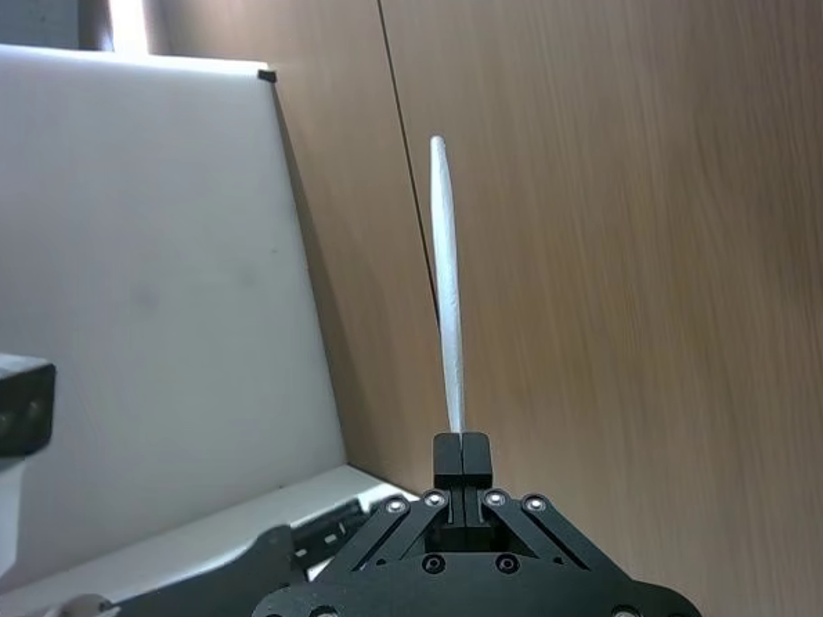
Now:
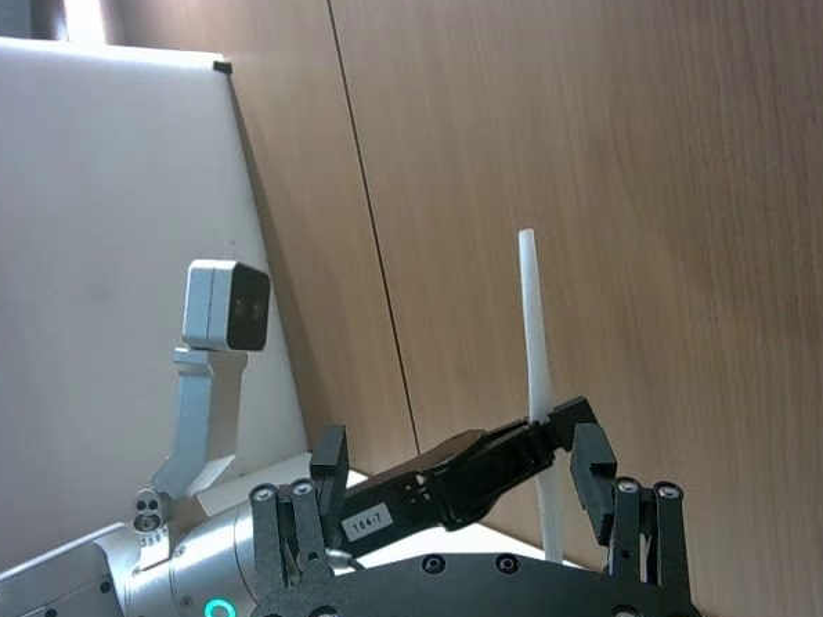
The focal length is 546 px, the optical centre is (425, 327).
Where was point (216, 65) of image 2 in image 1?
[260, 74]
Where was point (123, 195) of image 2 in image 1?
[168, 204]
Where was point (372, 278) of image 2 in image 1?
[420, 289]
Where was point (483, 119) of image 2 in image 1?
[547, 124]
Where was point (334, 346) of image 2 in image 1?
[376, 357]
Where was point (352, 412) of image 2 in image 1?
[394, 425]
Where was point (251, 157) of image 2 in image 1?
[293, 164]
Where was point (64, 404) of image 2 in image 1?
[108, 413]
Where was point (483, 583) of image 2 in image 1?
on the gripper
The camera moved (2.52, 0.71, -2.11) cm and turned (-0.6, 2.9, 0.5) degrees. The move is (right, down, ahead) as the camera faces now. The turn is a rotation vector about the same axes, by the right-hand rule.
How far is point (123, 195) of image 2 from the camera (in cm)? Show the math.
Match in image 1: (168, 204)
Lens distortion: small
Corrected for the turn = (168, 204) rotated by (0.6, -2.9, -0.5) degrees = (132, 197)
Shift in x = 132 - 123 = 9 px, too small to triangulate
Depth by eye ≈ 78.4 cm
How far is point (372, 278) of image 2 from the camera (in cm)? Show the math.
Match in image 1: (420, 289)
Lens distortion: small
Corrected for the turn = (420, 289) rotated by (0.6, -2.9, -0.5) degrees = (392, 283)
Shift in x = 392 - 372 = 20 px
Pixels from centre = 392 - 425 = -33 px
Depth = (focal length * move right - pixels from centre * move ahead) / shift = (546 * 2.52 - (-33) * (-2.11)) / 20 = (1375.92 - 69.63) / 20 = 1306.29 / 20 = 65.3 cm
